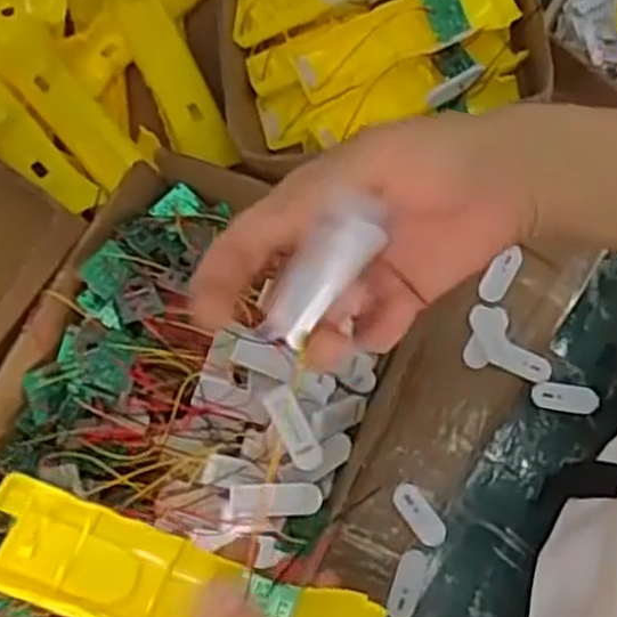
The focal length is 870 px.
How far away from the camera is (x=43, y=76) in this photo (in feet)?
2.218

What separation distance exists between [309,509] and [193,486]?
2.99 inches

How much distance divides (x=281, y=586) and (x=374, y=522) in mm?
273

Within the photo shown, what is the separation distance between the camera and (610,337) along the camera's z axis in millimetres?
636

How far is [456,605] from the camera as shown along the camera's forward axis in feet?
1.980

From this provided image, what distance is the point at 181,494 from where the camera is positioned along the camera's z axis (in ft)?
1.889

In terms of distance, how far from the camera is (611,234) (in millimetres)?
358

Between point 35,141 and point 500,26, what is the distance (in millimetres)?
341

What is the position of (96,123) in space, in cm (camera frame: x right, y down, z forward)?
(-15.1, -13.5, 66.9)

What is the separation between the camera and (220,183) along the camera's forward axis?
611 millimetres

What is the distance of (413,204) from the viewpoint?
0.327m

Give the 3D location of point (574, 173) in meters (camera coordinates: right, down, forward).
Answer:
(0.109, -0.055, 0.347)

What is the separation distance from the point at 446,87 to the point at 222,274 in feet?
1.044

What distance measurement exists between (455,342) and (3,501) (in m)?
0.352

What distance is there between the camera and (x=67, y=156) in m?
0.681

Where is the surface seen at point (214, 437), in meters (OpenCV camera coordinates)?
(-0.059, 0.085, 0.586)

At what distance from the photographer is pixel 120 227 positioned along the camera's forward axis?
607 millimetres
